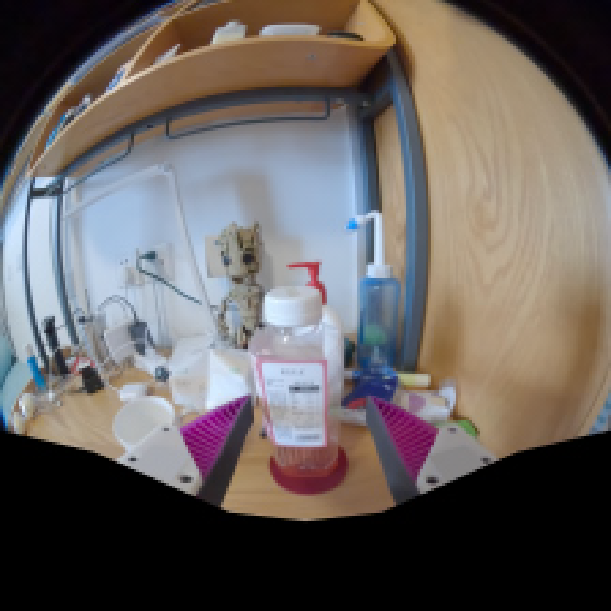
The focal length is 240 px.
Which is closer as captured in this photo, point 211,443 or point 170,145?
point 211,443

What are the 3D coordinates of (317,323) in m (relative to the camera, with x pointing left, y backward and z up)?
(-0.008, -0.156, -0.012)

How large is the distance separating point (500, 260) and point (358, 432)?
25.0 centimetres

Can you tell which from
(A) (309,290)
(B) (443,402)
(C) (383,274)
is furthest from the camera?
(C) (383,274)

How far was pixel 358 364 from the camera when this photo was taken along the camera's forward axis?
381 mm

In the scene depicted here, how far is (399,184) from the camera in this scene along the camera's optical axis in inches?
13.60

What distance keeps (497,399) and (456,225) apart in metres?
0.207

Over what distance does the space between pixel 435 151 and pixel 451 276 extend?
17.0cm

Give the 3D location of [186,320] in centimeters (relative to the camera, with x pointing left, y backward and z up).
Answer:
(27.1, -49.5, -3.6)

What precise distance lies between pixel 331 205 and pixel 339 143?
0.149 meters

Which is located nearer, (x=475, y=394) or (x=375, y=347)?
(x=475, y=394)

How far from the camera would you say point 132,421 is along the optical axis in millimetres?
167

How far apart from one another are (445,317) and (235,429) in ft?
0.929

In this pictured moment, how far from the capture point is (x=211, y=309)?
1.411 ft

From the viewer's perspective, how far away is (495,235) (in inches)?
6.81

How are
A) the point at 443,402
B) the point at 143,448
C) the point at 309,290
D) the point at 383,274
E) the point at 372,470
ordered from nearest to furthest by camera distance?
the point at 143,448 < the point at 309,290 < the point at 372,470 < the point at 443,402 < the point at 383,274

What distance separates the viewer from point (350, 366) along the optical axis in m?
0.411

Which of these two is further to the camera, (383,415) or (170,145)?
(170,145)

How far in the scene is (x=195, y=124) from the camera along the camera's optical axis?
34.6cm

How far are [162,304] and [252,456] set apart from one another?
405mm

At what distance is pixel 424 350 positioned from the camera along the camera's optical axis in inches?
13.16

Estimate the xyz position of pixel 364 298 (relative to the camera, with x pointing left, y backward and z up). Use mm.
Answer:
(-85, -344, 9)

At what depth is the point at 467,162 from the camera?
18.0 cm
